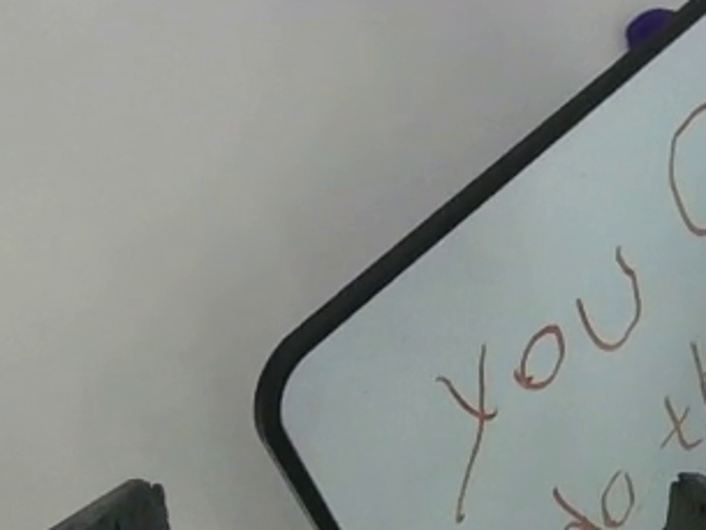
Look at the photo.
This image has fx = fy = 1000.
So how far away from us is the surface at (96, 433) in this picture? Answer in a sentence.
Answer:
The surface at (96, 433) sits about 0.427 m away.
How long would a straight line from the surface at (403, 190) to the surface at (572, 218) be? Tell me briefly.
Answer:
0.208 m
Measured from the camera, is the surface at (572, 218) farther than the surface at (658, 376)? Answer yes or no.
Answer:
no
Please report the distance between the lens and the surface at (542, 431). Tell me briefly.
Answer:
Depth: 0.327 m.
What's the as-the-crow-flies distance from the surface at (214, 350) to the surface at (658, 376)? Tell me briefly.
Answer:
Roughly 0.196 m.
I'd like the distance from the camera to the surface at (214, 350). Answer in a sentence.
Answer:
I'd say 0.452 m.
